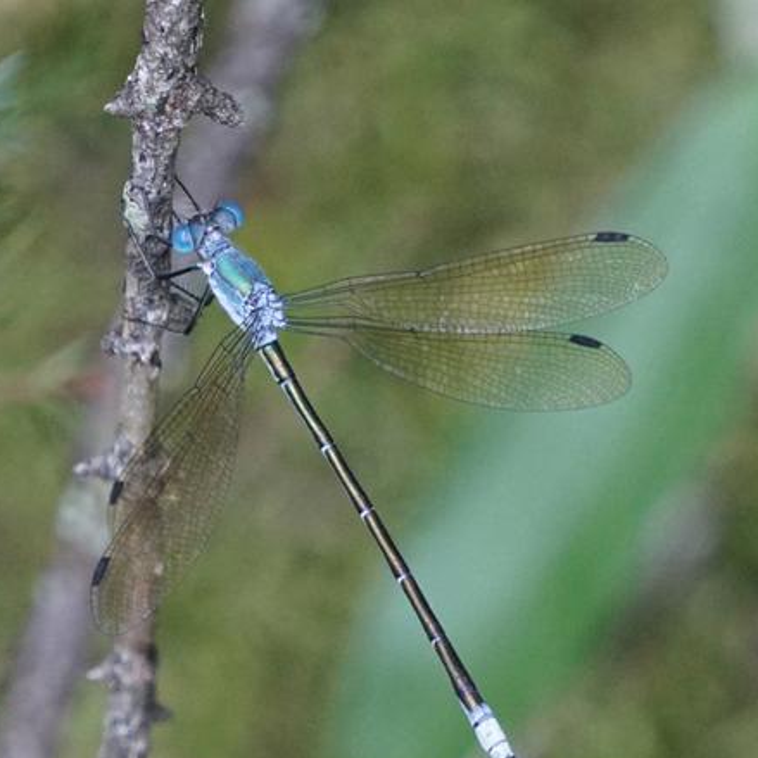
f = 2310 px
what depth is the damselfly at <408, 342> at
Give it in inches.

Around 6.7 inches.

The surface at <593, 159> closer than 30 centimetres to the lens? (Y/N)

Y.

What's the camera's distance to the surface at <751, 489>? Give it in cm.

Estimated at 19.3 centimetres.

